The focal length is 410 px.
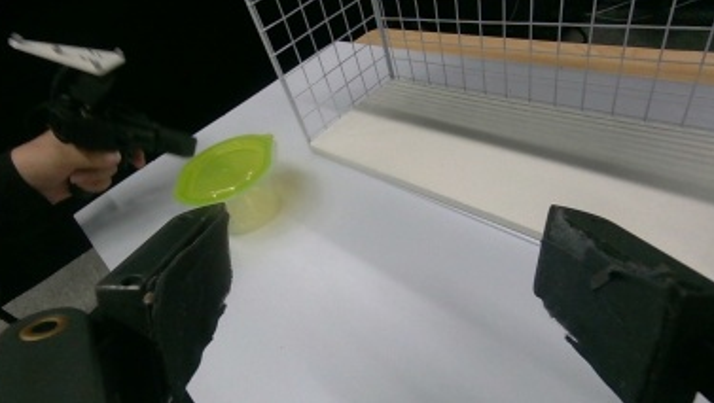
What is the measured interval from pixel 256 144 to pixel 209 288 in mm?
352

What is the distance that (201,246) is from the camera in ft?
0.26

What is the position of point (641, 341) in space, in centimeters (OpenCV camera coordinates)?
(4.6, 2.3, 6.7)

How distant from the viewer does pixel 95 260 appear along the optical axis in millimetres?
1326

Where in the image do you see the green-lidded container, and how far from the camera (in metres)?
[224, 169], 0.404 metres

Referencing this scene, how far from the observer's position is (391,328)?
0.965 ft

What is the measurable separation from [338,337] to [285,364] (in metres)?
0.04

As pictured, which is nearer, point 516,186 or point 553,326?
point 553,326

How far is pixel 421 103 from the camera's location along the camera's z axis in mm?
477

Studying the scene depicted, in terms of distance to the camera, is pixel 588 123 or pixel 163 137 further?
pixel 163 137

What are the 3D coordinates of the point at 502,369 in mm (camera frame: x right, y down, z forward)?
(90, 104, 254)

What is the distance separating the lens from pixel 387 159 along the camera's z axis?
0.42 m

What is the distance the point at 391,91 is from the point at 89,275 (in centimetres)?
125.4

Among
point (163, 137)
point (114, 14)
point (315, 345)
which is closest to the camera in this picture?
point (315, 345)

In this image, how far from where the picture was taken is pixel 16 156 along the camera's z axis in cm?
40.5

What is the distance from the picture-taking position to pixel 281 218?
0.42 metres

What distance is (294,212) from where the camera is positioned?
41.7cm

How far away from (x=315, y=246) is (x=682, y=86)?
376 millimetres
